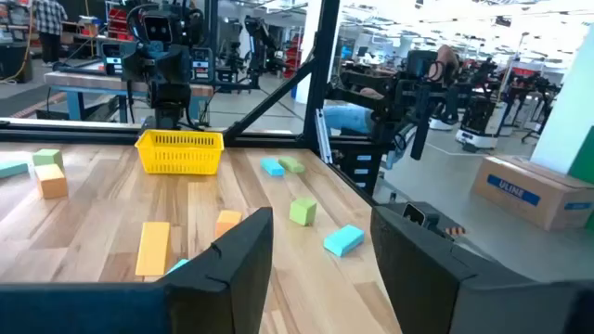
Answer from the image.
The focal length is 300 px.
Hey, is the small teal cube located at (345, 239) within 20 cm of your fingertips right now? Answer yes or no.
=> no
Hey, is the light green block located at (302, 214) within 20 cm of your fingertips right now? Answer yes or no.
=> no
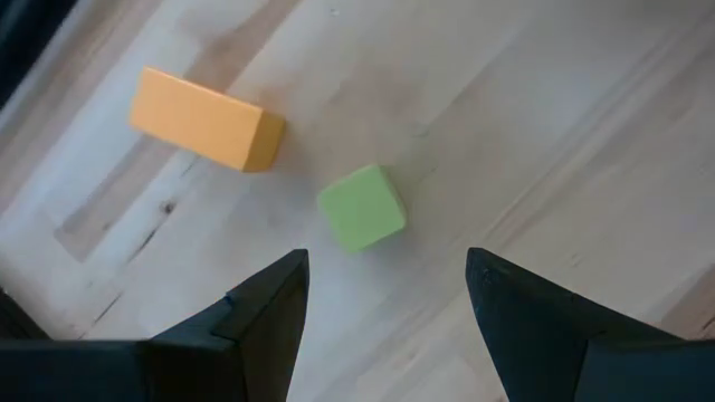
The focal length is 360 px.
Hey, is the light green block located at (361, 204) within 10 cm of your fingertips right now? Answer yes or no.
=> yes
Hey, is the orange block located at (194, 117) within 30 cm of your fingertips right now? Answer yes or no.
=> yes
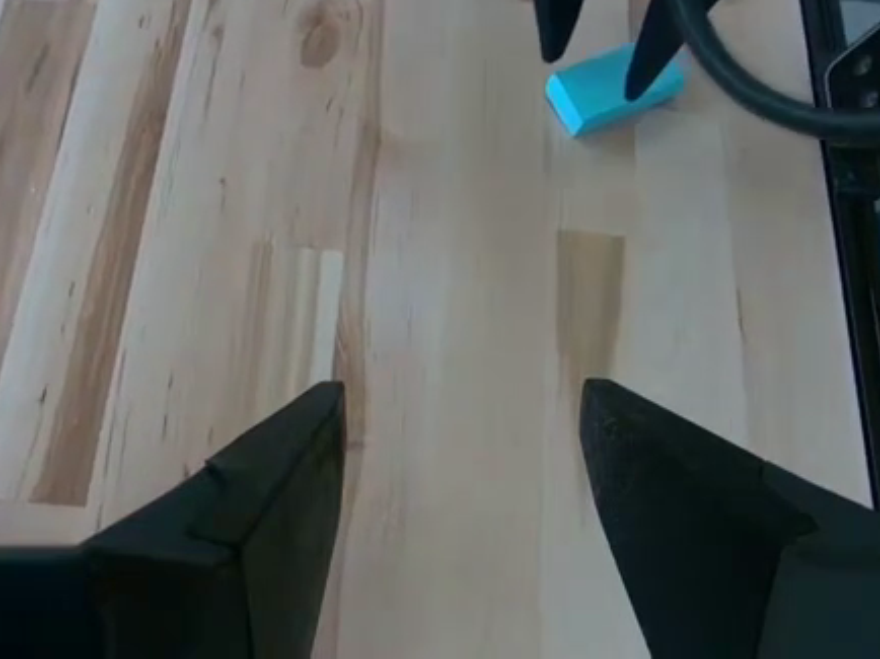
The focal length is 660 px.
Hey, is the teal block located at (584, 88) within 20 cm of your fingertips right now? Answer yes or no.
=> no
